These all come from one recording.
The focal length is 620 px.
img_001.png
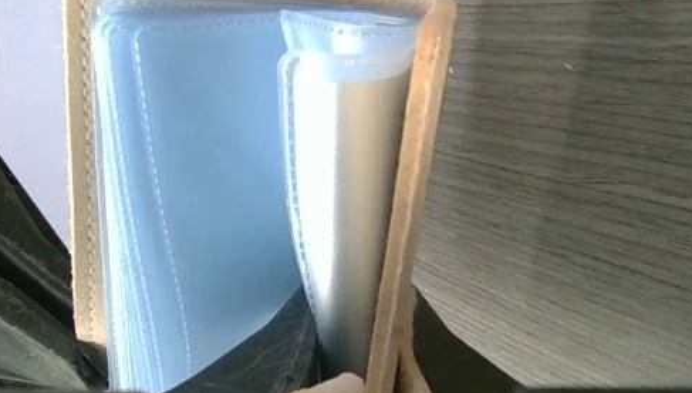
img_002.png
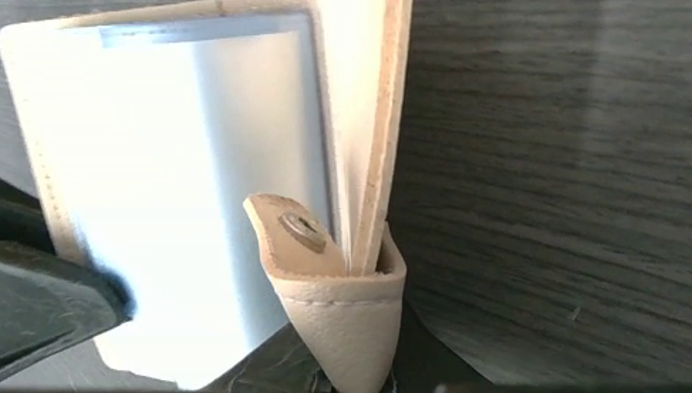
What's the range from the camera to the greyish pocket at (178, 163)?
I'd say 0.142 meters.
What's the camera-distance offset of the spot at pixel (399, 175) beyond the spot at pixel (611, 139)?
0.038 meters farther.
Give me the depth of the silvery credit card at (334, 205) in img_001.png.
That's 0.096 meters.
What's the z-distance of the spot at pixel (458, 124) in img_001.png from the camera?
It's roughly 0.196 meters from the lens.
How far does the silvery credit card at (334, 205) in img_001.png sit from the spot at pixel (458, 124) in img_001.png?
0.110 meters
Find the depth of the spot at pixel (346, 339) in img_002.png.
The depth is 0.094 meters.
